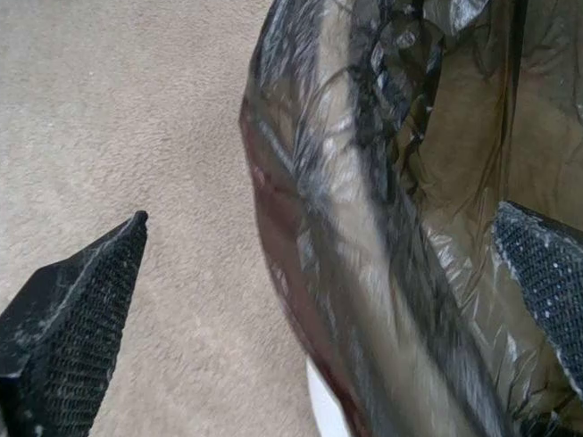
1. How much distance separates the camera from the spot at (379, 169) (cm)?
13.1 centimeters
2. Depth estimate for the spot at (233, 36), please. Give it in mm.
460 millimeters
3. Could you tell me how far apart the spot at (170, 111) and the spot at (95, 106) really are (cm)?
7.1 centimeters
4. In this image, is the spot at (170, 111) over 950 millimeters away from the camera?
no
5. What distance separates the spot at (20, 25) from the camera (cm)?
43.1 centimeters
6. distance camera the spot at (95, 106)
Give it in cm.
41.0 centimeters
